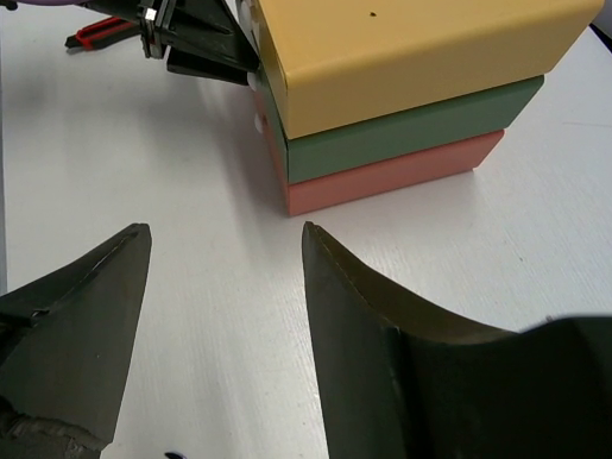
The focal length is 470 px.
how far ahead along the gripper direction is the red-orange bottom drawer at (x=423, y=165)
(Unit: centimetres) Digits only. Answer: 20.3
lateral offset of the red-orange bottom drawer from the gripper fingers, in centimetres? Answer: right by 16.9
